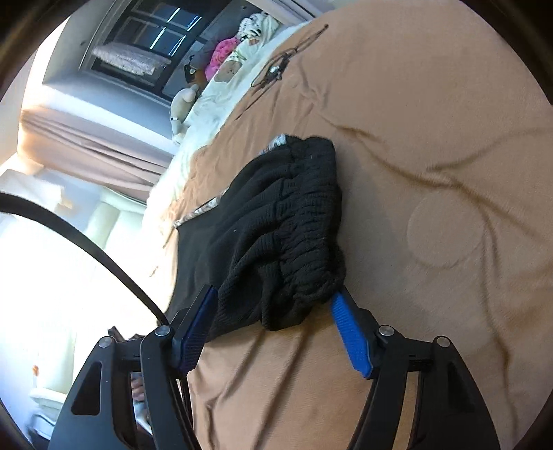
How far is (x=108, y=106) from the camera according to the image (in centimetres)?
95.4

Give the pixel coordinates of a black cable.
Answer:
[277,69]

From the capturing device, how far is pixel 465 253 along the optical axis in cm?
9.2

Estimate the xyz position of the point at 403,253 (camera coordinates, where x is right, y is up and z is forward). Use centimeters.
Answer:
(8.3, -1.1, 12.6)

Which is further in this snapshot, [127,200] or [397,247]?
[127,200]

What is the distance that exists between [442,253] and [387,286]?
42mm

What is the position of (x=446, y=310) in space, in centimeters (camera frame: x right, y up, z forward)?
(9.6, -4.1, 9.1)

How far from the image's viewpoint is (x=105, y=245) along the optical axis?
1.200 metres

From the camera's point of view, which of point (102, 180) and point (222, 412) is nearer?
point (222, 412)

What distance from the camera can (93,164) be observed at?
110.3cm

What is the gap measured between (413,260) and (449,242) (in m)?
0.027

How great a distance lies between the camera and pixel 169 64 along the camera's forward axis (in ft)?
4.254

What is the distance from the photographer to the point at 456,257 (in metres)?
0.096

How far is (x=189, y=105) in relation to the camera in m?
1.027

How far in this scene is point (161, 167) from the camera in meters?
1.282

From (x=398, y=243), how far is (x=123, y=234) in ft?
5.520

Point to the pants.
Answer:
[294,235]

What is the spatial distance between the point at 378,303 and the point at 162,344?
0.406 feet

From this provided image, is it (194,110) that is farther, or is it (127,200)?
(127,200)
